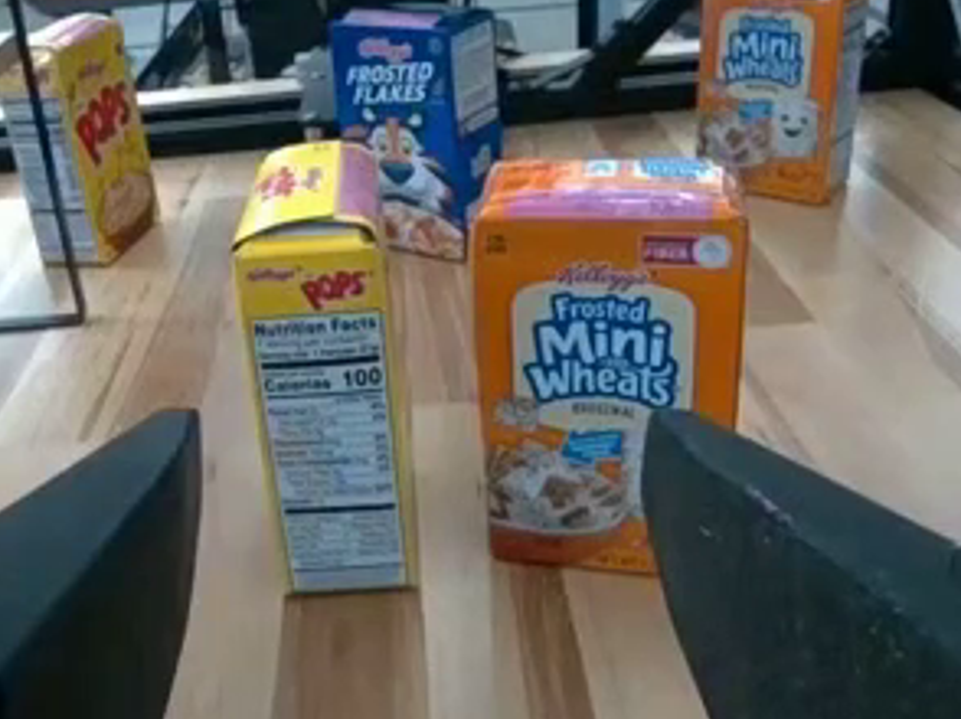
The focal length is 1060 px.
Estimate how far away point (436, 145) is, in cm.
52.4
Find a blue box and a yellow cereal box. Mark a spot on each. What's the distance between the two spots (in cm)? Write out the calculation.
Blue box: at (416, 89), depth ≈ 51.9 cm
Yellow cereal box: at (308, 250), depth ≈ 28.6 cm
Difference across the image ≈ 9.6 cm
Depth difference = 51.9 - 28.6 = 23.3 cm
Total distance = sqrt(difference across the image^2 + depth difference^2) = sqrt(9.6^2 + 23.3^2) = 25.2 cm
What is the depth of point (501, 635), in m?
0.314
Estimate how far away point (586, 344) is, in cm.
29.7
